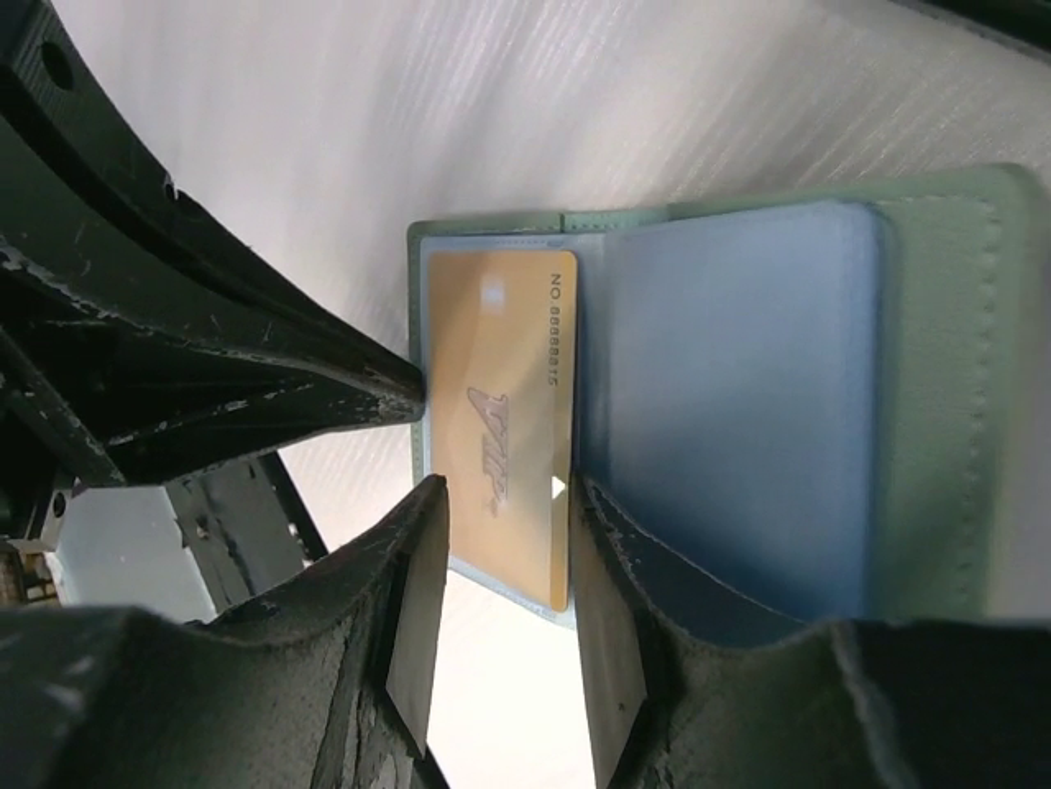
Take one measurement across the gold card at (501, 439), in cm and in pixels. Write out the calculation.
Physical size ~ 8.5 cm
Endpoints: (501, 252), (501, 582)
Size in the image = 582 - 252 = 330 px
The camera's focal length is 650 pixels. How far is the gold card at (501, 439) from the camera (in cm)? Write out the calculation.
Depth = focal length * physical size / size in the image = 650 * 8.5 / 330 = 16.7 cm
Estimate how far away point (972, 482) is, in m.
0.094
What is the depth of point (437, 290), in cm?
17.7
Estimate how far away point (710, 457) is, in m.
0.120
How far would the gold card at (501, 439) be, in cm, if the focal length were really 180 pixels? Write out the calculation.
Depth = focal length * physical size / size in the image = 180 * 8.5 / 330 = 4.6 cm
